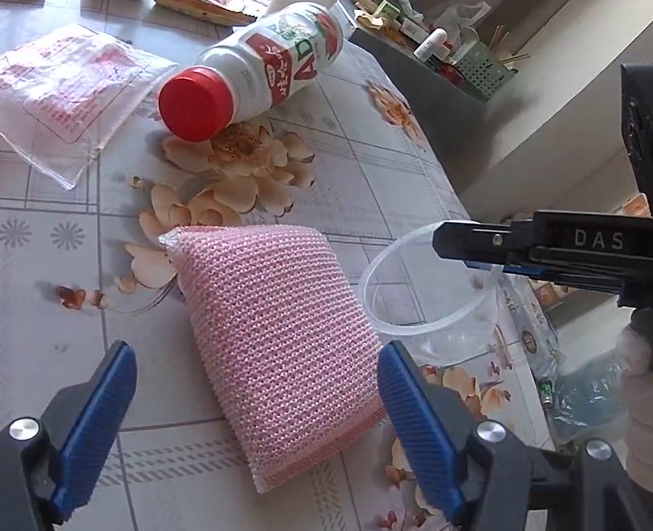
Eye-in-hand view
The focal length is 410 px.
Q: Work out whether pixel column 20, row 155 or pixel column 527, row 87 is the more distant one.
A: pixel column 527, row 87
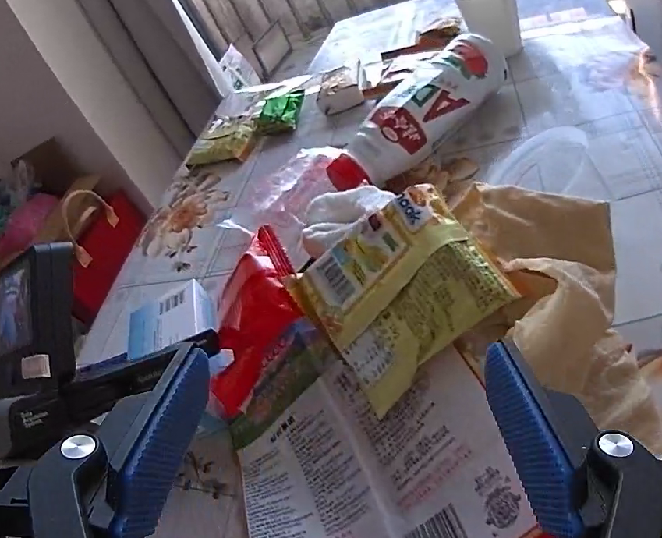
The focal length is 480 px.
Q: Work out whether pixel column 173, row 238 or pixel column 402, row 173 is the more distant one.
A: pixel column 173, row 238
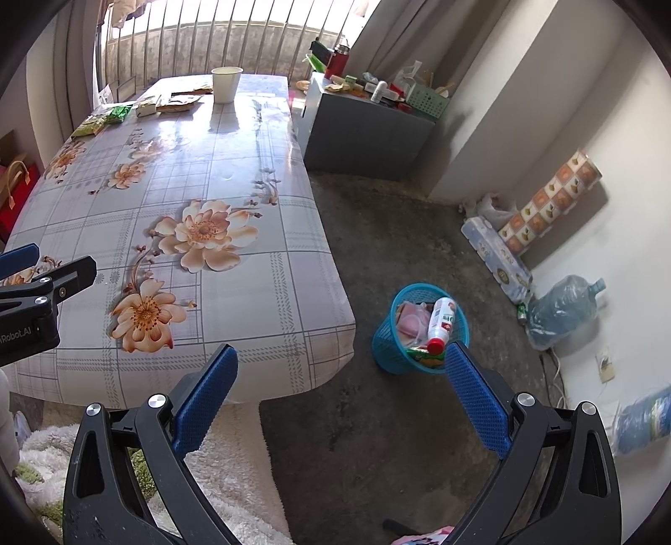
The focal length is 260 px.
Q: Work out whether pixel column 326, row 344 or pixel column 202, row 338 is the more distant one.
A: pixel column 326, row 344
